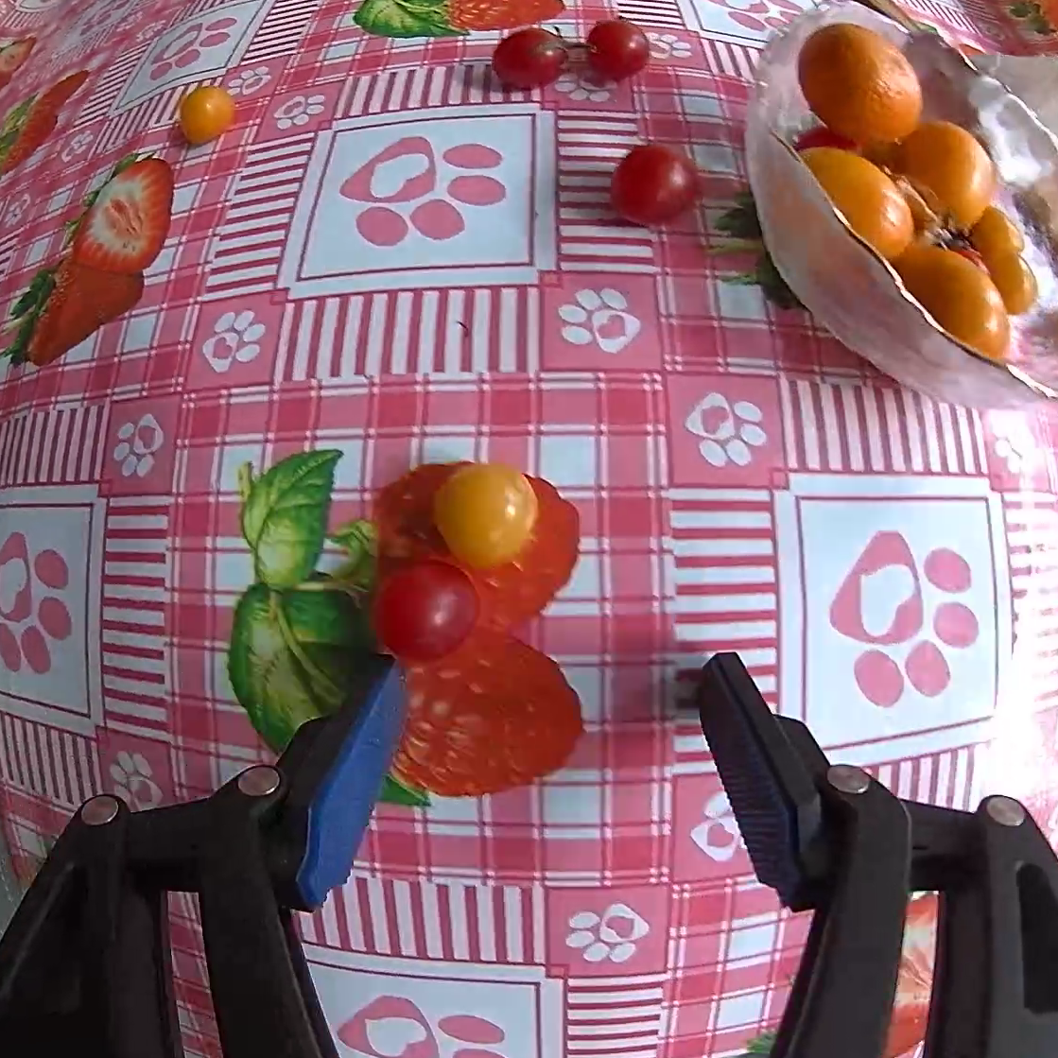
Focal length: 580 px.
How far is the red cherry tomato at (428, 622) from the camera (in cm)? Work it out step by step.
Physical size ≈ 2.1 cm
Opposite edges: (408, 565), (441, 656)
Size in the image = √((441 - 408)² + (656 - 565)²) = 97 px
Distance from the camera = focal length · physical size / size in the image = 580 · 2.1 / 97 = 12.6 cm
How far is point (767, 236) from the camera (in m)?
0.124
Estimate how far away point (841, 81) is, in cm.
10.1
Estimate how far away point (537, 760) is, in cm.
12.2
